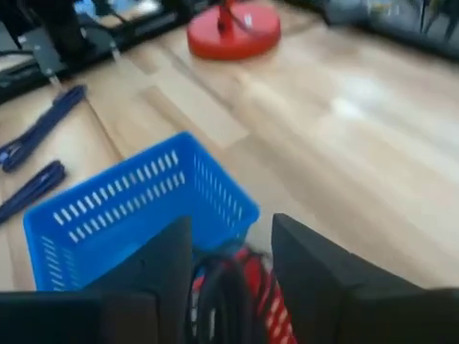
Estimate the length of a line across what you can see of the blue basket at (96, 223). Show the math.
True span ≈ 15.6 cm
Edge pixels: (27, 242), (231, 179)
Apparent span = sqrt((231 - 27)^2 + (242 - 179)^2) = 214 px
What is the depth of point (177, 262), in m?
0.071
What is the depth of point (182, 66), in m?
0.470
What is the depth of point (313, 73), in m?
0.405
